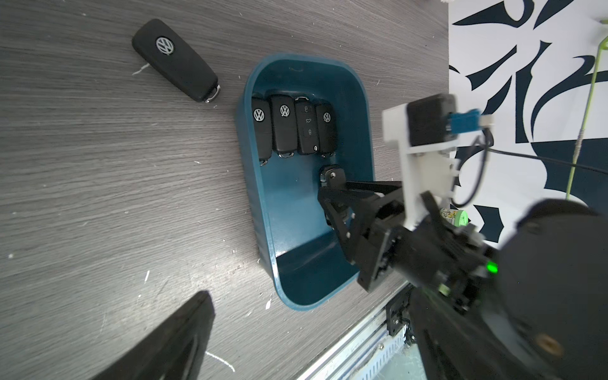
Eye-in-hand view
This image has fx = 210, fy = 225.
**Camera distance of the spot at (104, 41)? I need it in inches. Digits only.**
6.7

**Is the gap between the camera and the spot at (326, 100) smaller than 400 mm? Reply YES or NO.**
YES

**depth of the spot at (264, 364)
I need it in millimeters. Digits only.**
273

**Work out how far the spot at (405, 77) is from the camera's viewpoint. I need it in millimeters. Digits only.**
451

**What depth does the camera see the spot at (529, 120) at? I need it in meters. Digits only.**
0.537

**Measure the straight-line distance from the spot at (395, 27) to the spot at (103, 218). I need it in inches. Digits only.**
20.8

